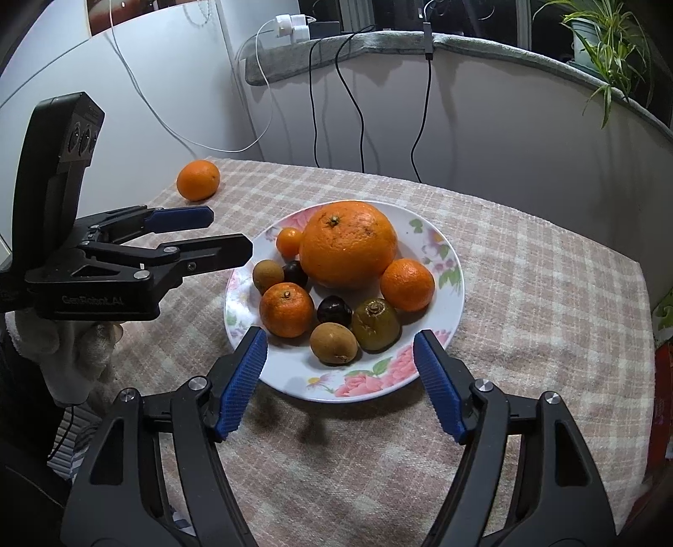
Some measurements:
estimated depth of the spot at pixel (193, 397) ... 2.5 inches.
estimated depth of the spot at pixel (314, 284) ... 8.6 inches.
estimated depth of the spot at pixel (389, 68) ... 13.5 inches.
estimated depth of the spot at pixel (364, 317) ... 6.4 inches.
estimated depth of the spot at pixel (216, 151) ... 20.8 inches.
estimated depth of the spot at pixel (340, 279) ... 6.9 inches.
